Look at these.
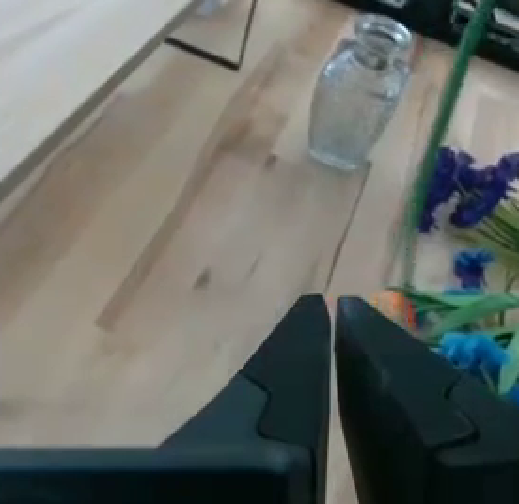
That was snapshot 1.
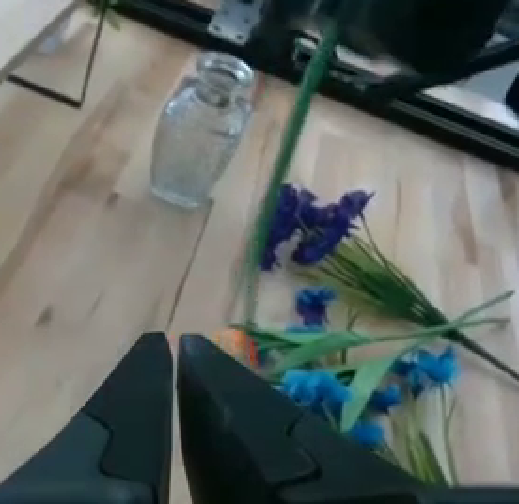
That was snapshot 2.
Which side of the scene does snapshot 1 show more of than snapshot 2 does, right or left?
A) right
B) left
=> B)
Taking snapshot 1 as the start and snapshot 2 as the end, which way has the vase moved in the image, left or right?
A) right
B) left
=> B)
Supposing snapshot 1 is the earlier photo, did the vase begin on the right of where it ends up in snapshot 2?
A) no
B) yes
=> B)
